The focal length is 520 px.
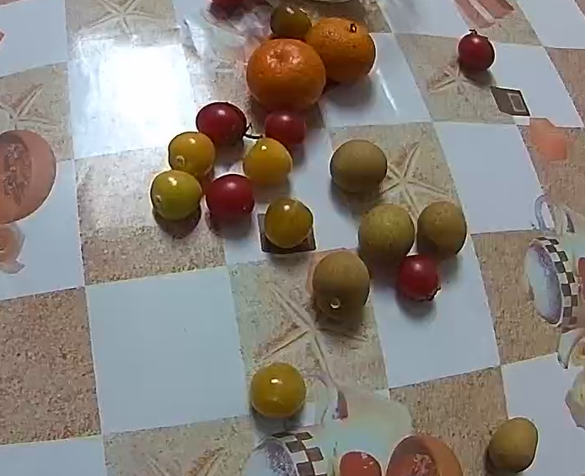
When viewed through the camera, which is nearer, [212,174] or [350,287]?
[350,287]

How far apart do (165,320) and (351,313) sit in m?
0.08

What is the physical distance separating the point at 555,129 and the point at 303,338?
0.22 metres

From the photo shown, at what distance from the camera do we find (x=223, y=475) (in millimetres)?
198

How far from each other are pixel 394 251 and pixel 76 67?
0.19m

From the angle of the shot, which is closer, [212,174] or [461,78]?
[212,174]

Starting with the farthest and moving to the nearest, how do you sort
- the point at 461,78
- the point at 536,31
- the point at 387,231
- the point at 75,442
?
the point at 536,31, the point at 461,78, the point at 387,231, the point at 75,442

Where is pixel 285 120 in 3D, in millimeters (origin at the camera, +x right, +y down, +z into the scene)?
(-2, -56, 244)

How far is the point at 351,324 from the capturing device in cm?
23.1

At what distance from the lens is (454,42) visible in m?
0.31

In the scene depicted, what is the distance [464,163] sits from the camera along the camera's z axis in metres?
0.28

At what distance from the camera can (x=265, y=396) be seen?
0.652 ft

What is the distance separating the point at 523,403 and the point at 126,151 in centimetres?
23.1

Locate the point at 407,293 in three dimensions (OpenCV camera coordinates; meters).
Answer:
(0.053, 0.023, 0.232)

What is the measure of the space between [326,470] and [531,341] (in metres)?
0.13

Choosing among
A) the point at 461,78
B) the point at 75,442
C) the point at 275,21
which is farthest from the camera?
the point at 461,78

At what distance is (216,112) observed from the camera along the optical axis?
0.781 feet

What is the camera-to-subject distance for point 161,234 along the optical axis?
231mm

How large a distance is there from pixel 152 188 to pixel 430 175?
0.14m

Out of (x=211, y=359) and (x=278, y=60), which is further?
(x=278, y=60)

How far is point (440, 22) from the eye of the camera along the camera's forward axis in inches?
12.45

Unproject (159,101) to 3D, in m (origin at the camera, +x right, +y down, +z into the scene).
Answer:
(-0.065, -0.072, 0.257)

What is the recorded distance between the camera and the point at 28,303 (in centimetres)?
20.9
